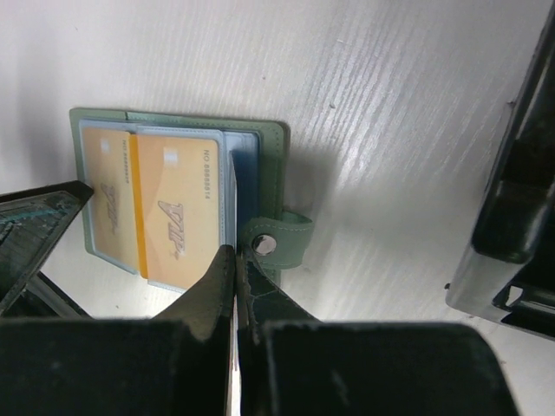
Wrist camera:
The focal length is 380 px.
Now determine: the matte white table at (394, 78) or the card holder at (267, 139), which is farther from the camera? Reply in plain English.
Of the matte white table at (394, 78) and the card holder at (267, 139), the more remote from the camera is the card holder.
Length of the straight line joining the spot at pixel (94, 389) and the matte white table at (394, 78) (centimetres)? No need to be exact. Reply in plain English.
In the real scene, the spot at pixel (94, 389) and the matte white table at (394, 78) are separated by 15 centimetres, point to point.
Let me know the depth of the hard black box at (532, 173). Use centimetres. No need to be exact. Reply in plain English.
From the viewpoint of this photo, the hard black box at (532, 173) is 6 centimetres away.
distance camera the spot at pixel (175, 50)
Use centimetres. No need to be exact. Reply in plain English.
The camera is separated from the spot at pixel (175, 50) by 19 centimetres.
Please estimate how far the spot at pixel (256, 315) lies from the spot at pixel (118, 113). Use centimetres. No need to be exact. Reply in plain English.
The straight-line distance between the spot at pixel (256, 315) and the spot at pixel (118, 113) is 19 centimetres.
From where this photo was taken, how far away is the spot at pixel (475, 270) (centimetres)? No need to be exact. Reply in plain English.
The distance between the lens and the spot at pixel (475, 270) is 8 centimetres.
Please report how much more distance separates the camera from the spot at pixel (323, 55) than from the spot at pixel (256, 315). Use centimetres. No need to be exact. Reply in plain English.
Taking the spot at pixel (256, 315) as the reference, the spot at pixel (323, 55) is farther away by 8 centimetres.
Identify whichever of the spot at pixel (118, 113) and the spot at pixel (335, 113) lies farther from the camera. Reply in plain English.
When the spot at pixel (118, 113) and the spot at pixel (335, 113) are compared by camera distance, the farther is the spot at pixel (118, 113).
